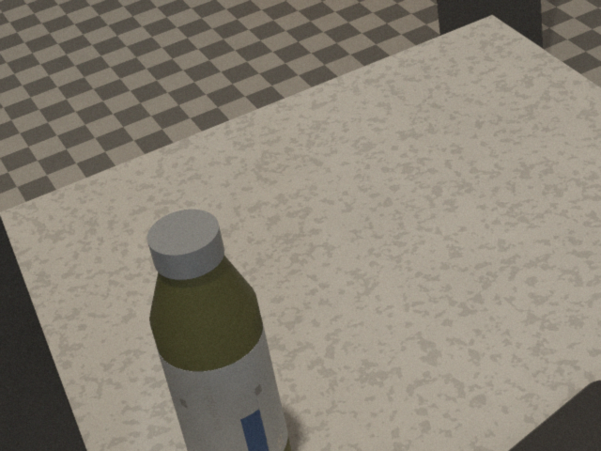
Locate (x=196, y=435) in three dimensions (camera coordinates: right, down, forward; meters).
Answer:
(-0.046, 0.093, 0.577)

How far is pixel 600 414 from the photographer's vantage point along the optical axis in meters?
0.59

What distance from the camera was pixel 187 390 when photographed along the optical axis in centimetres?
55.8

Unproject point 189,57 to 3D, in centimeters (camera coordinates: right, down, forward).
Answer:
(-20.8, -31.3, 242.9)

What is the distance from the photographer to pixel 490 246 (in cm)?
71.4

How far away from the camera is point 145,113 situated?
2.30 m

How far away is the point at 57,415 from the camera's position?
0.53 m

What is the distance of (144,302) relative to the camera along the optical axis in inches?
28.42

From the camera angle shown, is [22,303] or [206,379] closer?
[22,303]

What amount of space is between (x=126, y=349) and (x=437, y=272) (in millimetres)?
172

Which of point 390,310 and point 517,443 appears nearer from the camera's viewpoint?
point 517,443

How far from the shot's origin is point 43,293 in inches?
29.19

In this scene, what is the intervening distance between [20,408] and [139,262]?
0.809 feet

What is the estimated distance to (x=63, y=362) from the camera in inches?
27.27

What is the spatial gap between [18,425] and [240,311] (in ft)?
0.33

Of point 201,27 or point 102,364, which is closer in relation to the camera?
point 102,364

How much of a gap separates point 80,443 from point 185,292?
0.08 metres
